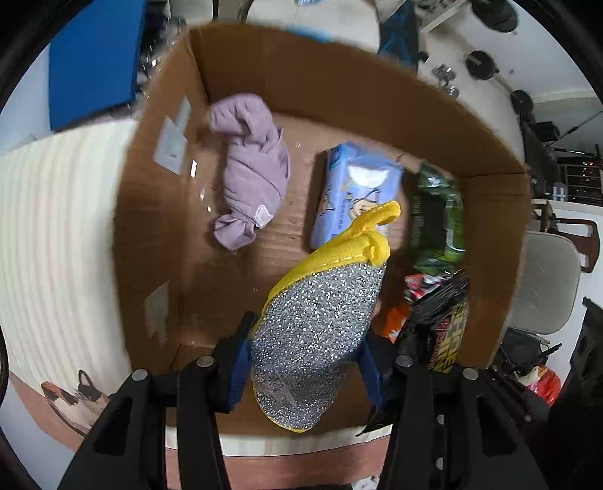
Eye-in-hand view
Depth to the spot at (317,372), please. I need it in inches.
The spot at (317,372) sits about 3.7 in away.
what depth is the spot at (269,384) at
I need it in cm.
The camera is 9.7 cm from the spot at (269,384).
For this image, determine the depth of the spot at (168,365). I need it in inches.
Maybe 6.0 in.
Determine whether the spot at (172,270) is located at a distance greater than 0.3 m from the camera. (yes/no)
no
